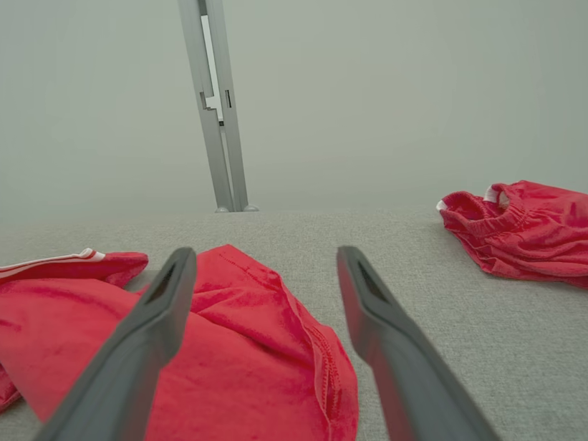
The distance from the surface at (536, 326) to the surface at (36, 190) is 39.9 inches.
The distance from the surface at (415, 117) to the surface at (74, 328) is 27.6 inches.
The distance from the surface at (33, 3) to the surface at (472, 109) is 35.4 inches.
